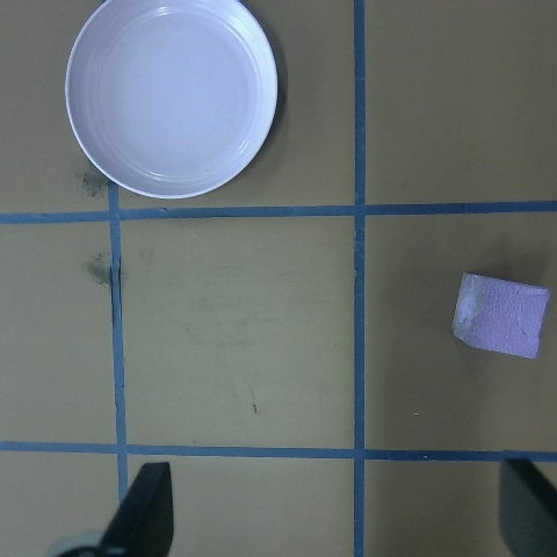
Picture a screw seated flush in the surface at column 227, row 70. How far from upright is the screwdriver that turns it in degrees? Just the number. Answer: 2
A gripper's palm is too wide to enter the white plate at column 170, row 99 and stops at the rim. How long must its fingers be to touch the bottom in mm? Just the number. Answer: 21
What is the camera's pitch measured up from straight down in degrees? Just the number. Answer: 8
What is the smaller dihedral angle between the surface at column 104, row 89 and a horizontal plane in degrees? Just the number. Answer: 19
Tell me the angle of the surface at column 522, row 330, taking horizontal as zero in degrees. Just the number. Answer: 2
